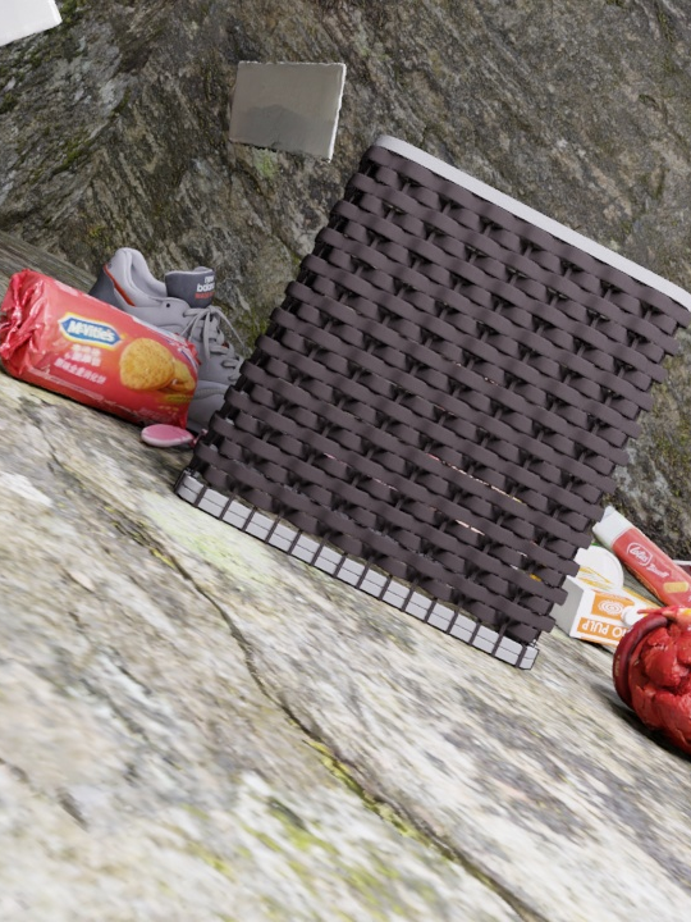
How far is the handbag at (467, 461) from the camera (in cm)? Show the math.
Opposite edges: (408, 390), (536, 535)
Real span across the line of sight ~ 19.8 cm
Apparent span = sqrt((536 - 408)**2 + (535 - 390)**2) = 193 px
Focal length ~ 1170 px
Depth = focal length * real span / apparent span = 1170 * 19.8 / 193 = 120.0 cm
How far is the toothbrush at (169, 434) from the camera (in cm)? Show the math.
Opposite edges: (140, 434), (199, 437)
Real span across the line of sight ~ 4.4 cm
Apparent span = sqrt((199 - 140)**2 + (437 - 434)**2) = 59 px
Depth = focal length * real span / apparent span = 1170 * 4.4 / 59 = 87.3 cm
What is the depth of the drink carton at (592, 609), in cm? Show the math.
Opposite edges: (564, 584), (639, 617)
Real span across the line of sight ~ 7.1 cm
Apparent span = sqrt((639 - 564)**2 + (617 - 584)**2) = 82 px
Depth = focal length * real span / apparent span = 1170 * 7.1 / 82 = 101.3 cm
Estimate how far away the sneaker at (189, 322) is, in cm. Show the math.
Opposite edges: (116, 252), (223, 402)
Real span across the line of sight ~ 16.0 cm
Apparent span = sqrt((223 - 116)**2 + (402 - 252)**2) = 184 px
Depth = focal length * real span / apparent span = 1170 * 16.0 / 184 = 101.7 cm
